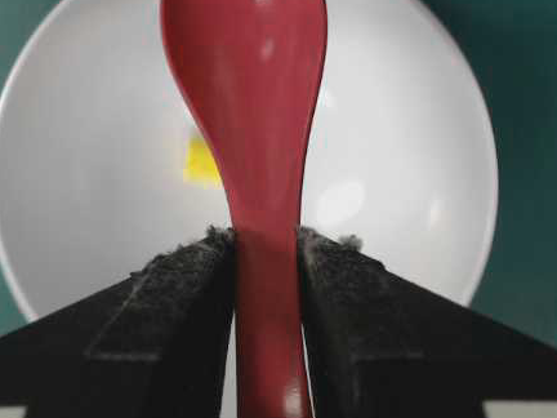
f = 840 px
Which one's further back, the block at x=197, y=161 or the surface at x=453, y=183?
The block at x=197, y=161
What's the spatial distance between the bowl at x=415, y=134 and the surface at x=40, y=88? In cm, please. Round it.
12 cm
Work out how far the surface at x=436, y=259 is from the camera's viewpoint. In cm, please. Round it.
26 cm
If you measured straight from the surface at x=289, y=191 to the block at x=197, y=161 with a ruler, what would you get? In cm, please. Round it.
14 cm
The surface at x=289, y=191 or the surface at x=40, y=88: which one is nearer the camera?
The surface at x=289, y=191
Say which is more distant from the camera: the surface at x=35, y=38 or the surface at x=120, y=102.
The surface at x=120, y=102
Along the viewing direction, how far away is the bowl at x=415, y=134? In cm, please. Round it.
28 cm
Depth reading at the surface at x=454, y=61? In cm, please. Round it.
24 cm
